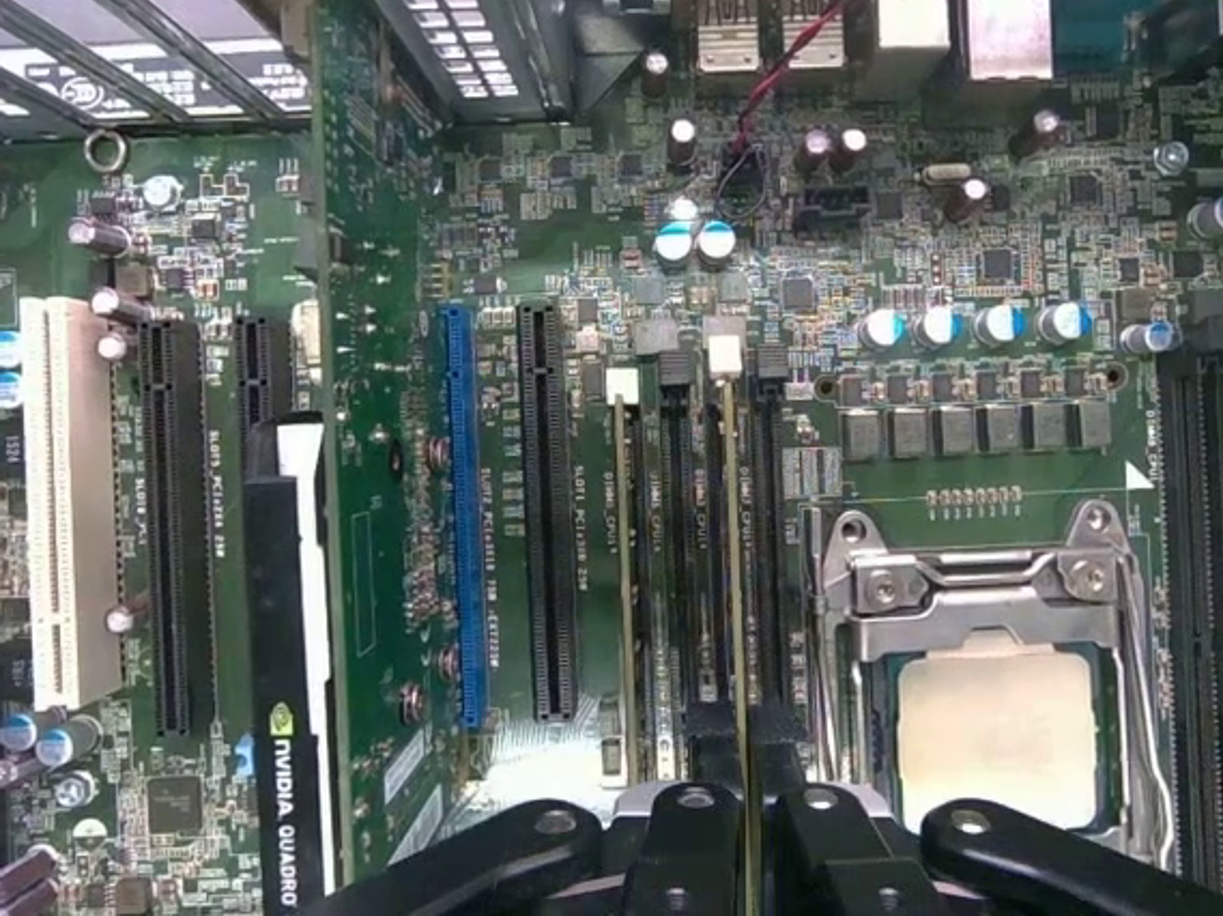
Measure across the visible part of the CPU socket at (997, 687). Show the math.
Real size ≈ 7.5 cm
Opposite edges: (815, 693), (1148, 683)
Size in pixels = √((1148 - 815)² + (693 - 683)²) = 333 px
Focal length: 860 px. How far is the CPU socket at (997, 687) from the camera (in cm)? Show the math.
Distance = focal length × real size / size in pixels = 860 × 7.5 / 333 = 19.4 cm
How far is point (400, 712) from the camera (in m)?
0.140
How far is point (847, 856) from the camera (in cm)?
9.8
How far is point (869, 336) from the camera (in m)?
0.185
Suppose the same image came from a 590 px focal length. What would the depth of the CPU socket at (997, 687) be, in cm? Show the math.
Distance = focal length × real size / size in pixels = 590 × 7.5 / 333 = 13.3 cm
